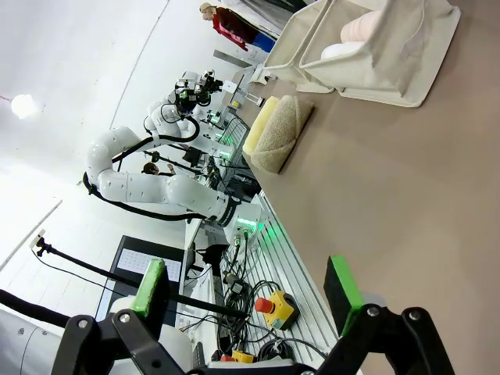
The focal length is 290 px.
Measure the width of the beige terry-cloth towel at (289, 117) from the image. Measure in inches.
3.4
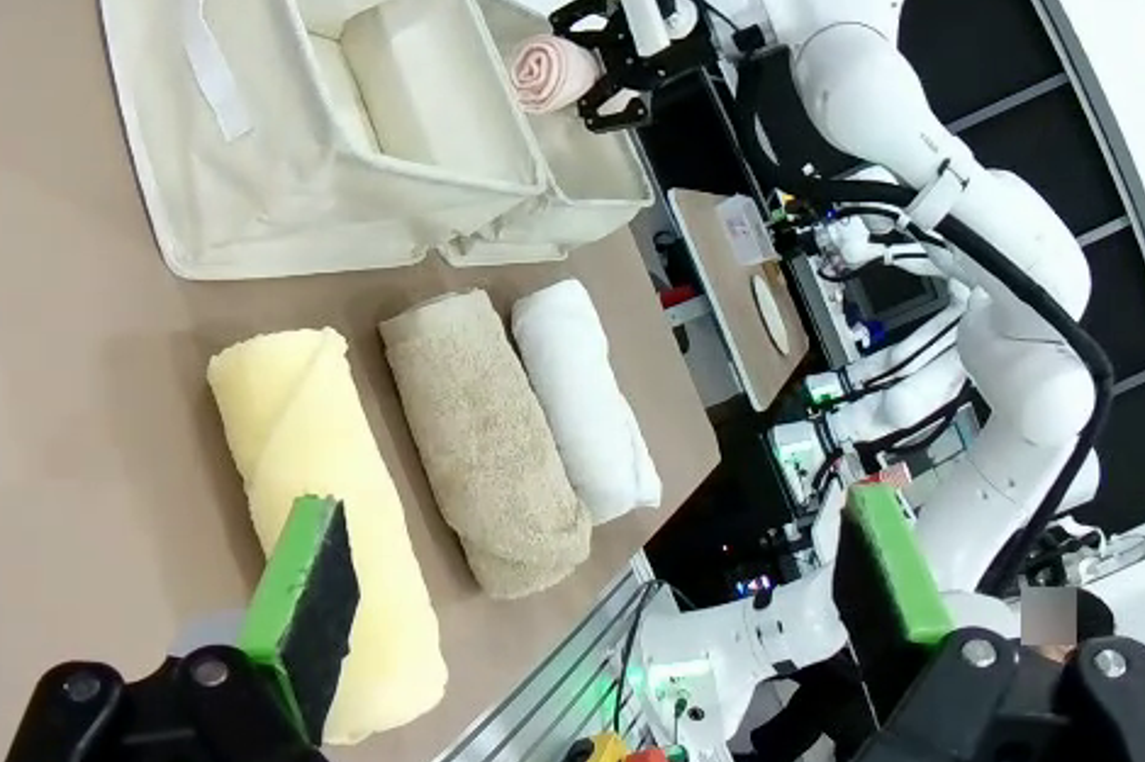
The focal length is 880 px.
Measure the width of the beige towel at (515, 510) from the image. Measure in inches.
3.5
